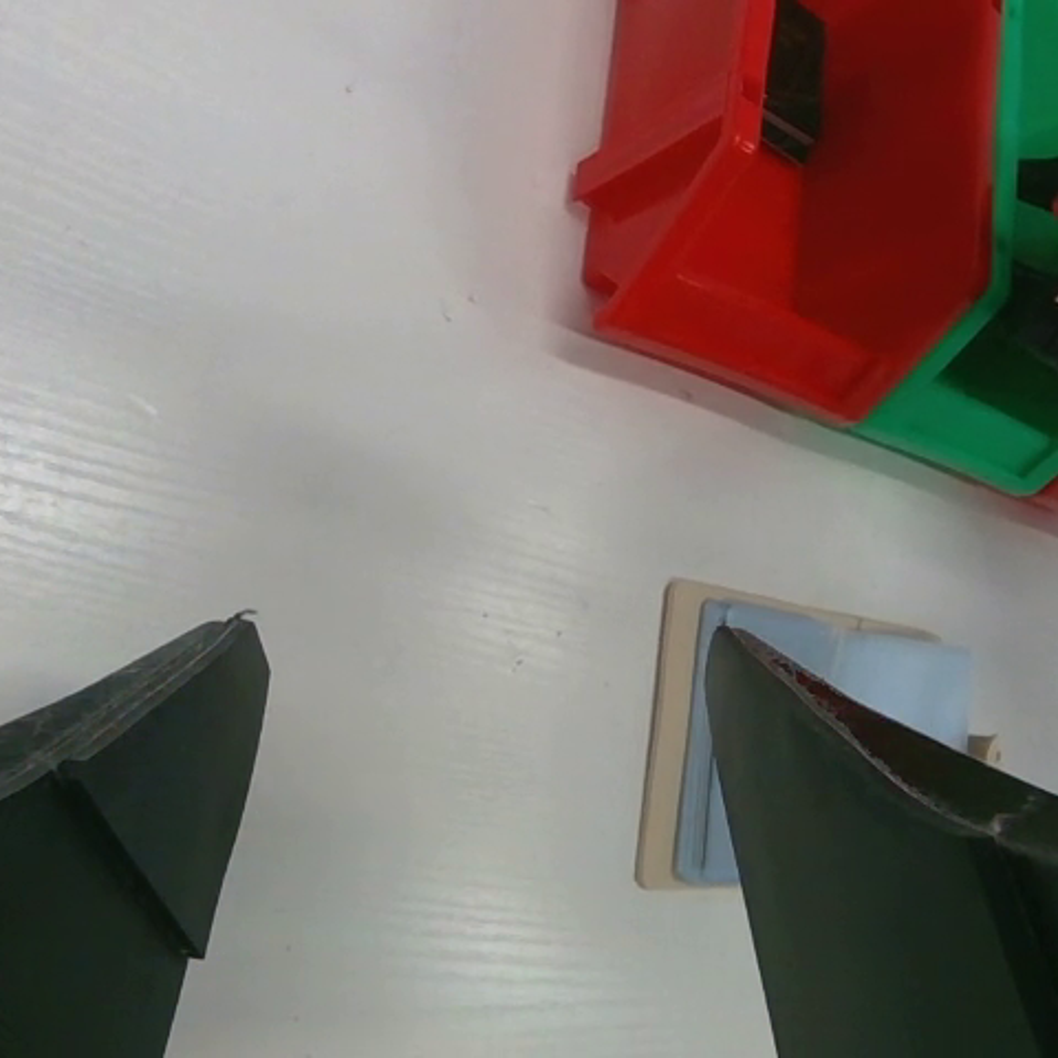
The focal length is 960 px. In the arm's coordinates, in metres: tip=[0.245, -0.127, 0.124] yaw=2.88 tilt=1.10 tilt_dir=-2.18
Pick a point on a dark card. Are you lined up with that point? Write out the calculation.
Dark card: at (794, 76)
Going straight down, the gripper lands at: (246, 642)
Offset right in the picture: about 0.201 m
Offset up in the picture: about 0.217 m
Picture right, in the arm's axes = (cos(yaw), sin(yaw)) = (cos(2.88), sin(2.88)) = (-0.966, 0.259)
Picture up, in the arm's axes = (-sin(yaw), cos(yaw)) = (-0.259, -0.966)
Move = offset right * picture right + offset up * picture up = 0.201 * (-0.966, 0.259) + 0.217 * (-0.259, -0.966) = (-0.250, -0.158) m
Goal = tip + move = (0.245, -0.127) + (-0.250, -0.158) = (-0.005, -0.285) m
Distance to move = sqrt((-0.250)^2 + (-0.158)^2) = 0.296 m
Lined up (within 0.02 m)? 0.296 >= 0.02, so no
